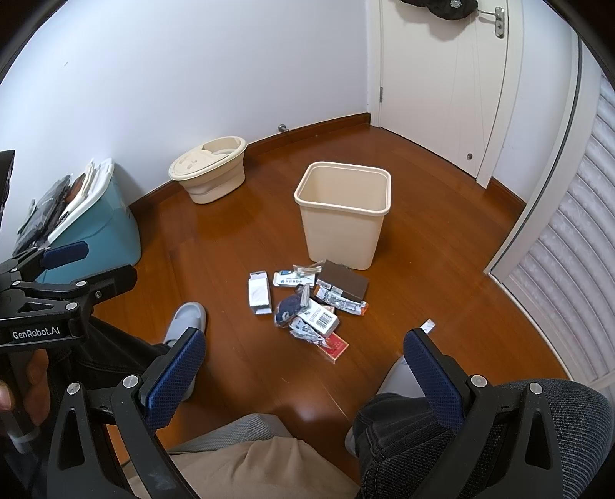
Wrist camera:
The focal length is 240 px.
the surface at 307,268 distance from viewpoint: 70 cm
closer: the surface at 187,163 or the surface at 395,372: The surface at 395,372
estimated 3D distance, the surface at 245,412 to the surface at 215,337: 23 cm
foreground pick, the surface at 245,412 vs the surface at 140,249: The surface at 245,412
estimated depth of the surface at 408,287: 67 cm
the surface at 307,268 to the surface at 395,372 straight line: 38 cm
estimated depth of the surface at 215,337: 62 cm
